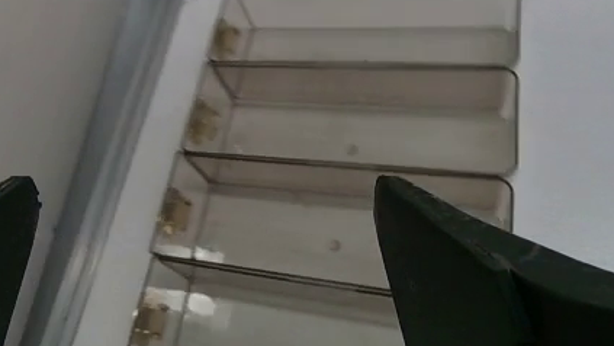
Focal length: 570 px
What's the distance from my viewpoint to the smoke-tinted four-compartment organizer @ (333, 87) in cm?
48.0 cm.
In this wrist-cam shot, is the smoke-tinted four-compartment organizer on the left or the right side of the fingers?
Right.
